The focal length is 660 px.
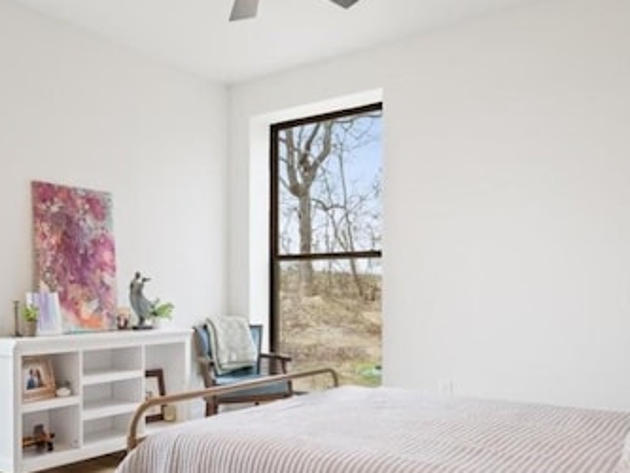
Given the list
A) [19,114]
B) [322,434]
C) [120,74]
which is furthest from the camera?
[120,74]

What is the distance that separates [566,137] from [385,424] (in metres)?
2.22

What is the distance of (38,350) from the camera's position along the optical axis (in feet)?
11.1

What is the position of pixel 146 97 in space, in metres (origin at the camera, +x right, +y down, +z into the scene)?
(-1.19, -0.97, 4.61)

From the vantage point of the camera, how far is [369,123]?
4.99 m

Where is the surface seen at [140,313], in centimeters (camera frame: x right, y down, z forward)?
(-114, 50, 422)

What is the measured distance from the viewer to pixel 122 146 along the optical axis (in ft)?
14.4

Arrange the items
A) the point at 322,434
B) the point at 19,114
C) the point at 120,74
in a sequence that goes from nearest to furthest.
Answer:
the point at 322,434, the point at 19,114, the point at 120,74

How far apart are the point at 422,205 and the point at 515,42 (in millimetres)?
1084

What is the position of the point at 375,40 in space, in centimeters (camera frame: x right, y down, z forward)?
(38, -127, 448)

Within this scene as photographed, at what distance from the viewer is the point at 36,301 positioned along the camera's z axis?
12.0 ft

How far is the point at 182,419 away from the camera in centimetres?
468

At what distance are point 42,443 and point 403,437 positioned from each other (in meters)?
2.36

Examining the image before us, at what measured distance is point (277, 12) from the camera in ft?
13.0

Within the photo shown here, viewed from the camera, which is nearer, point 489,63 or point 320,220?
point 489,63

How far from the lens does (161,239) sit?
467 cm

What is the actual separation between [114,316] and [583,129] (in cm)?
299

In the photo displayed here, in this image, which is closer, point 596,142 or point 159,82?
point 596,142

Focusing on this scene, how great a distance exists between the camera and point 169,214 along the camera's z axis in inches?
187

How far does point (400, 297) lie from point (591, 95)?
162 cm

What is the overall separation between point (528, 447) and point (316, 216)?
10.6 ft

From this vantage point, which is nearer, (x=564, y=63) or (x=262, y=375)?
(x=564, y=63)

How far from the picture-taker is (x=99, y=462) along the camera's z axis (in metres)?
3.92
